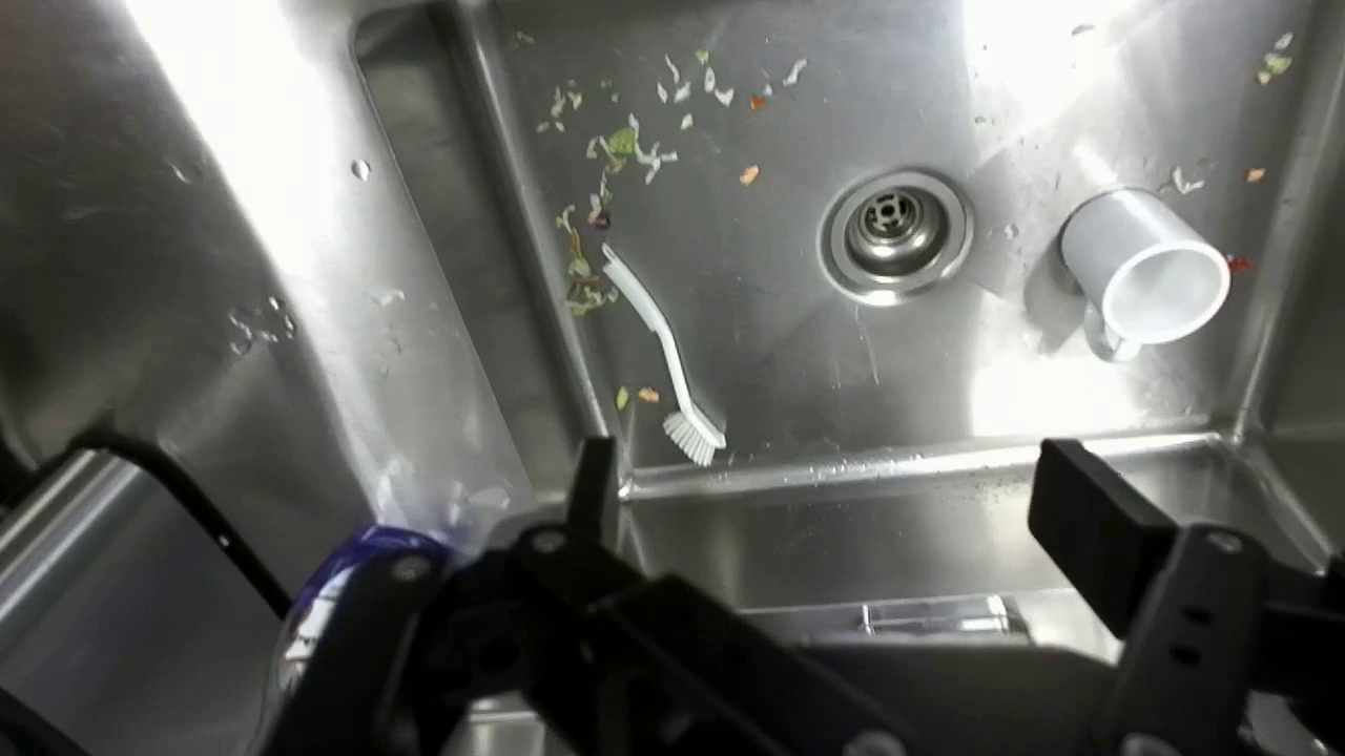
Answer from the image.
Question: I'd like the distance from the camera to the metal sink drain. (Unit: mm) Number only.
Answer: 646

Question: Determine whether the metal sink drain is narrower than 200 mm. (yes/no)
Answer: Yes.

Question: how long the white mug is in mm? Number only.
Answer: 123

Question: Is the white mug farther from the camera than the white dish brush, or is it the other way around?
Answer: white dish brush

